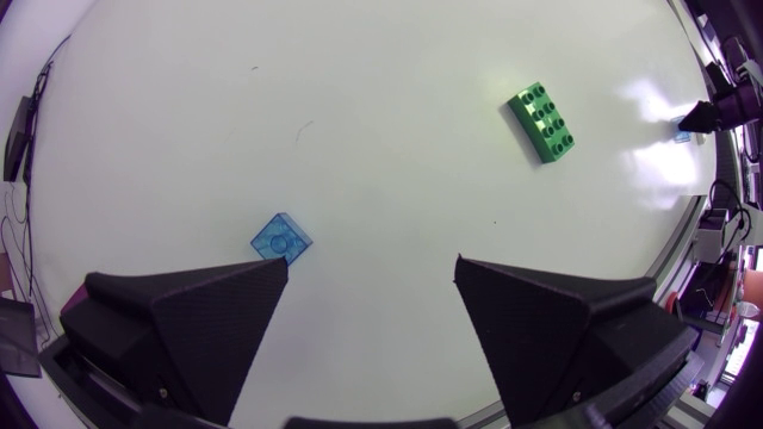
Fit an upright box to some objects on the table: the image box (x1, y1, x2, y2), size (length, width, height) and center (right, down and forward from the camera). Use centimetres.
1. green toy brick: [508, 82, 575, 163], [6.2, 4.0, 2.2], [13.5, -7.3, 19.0] cm

